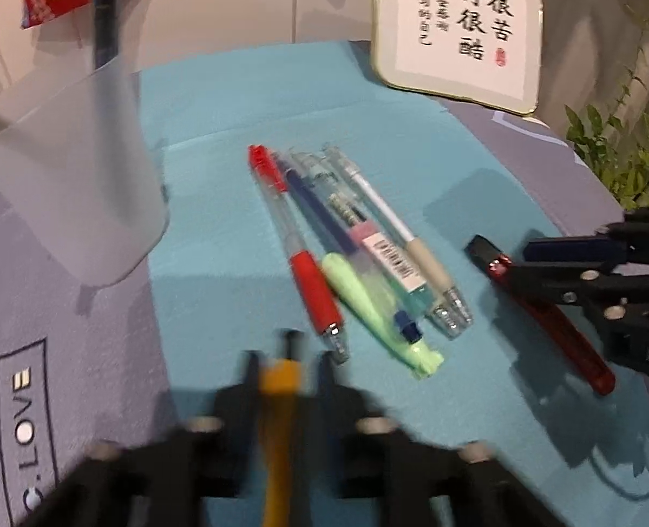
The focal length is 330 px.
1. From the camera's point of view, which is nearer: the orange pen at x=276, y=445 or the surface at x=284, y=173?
Looks like the orange pen at x=276, y=445.
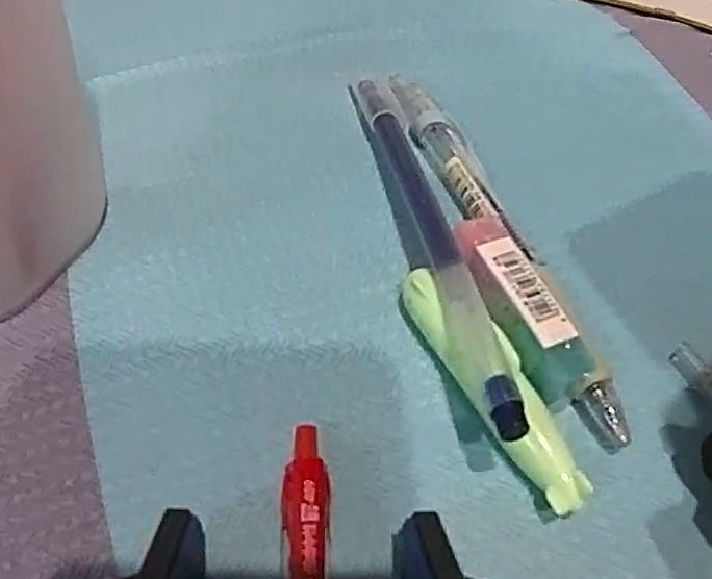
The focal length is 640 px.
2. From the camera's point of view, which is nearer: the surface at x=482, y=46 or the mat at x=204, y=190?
Looks like the mat at x=204, y=190.
